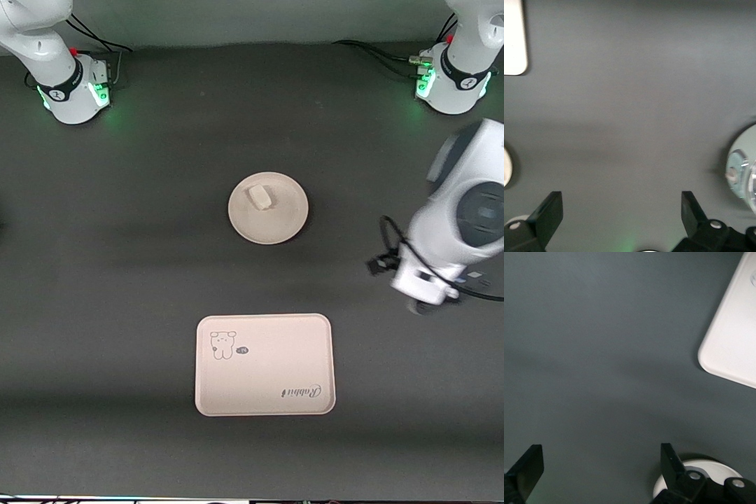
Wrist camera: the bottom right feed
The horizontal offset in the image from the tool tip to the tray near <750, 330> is 24 cm to the right.
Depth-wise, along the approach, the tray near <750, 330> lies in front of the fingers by 20 cm.
